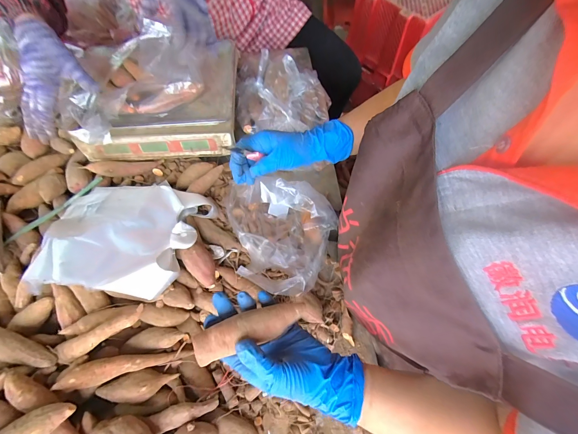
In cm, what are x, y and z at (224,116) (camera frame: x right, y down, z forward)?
(-12.8, -19.8, 53.9)

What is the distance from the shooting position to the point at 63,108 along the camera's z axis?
46.6cm

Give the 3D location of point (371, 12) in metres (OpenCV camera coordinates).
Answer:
(0.378, -0.937, 1.249)

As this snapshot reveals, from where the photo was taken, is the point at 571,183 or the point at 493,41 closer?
the point at 571,183

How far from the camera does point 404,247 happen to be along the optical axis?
0.726ft

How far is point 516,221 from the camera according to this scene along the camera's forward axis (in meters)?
0.162

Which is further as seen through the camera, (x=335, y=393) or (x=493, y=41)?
(x=335, y=393)

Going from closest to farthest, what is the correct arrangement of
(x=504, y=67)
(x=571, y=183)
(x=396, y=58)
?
1. (x=571, y=183)
2. (x=504, y=67)
3. (x=396, y=58)

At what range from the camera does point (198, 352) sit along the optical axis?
0.274 metres

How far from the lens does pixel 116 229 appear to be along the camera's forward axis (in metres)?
0.430

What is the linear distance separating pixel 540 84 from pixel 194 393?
20.16 inches

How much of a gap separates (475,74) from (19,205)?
29.91 inches

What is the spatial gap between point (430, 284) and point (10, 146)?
0.843 metres

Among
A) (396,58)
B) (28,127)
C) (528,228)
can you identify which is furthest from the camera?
(396,58)

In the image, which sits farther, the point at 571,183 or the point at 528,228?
the point at 528,228

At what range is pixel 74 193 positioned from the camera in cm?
55.9

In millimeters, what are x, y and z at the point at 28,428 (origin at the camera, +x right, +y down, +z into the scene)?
(-288, 234, 301)

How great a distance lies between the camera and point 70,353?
1.205ft

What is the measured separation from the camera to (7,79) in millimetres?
565

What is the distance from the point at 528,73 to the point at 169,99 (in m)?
0.545

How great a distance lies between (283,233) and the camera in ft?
1.703

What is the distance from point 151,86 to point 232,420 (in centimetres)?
56.4

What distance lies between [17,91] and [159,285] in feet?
1.868
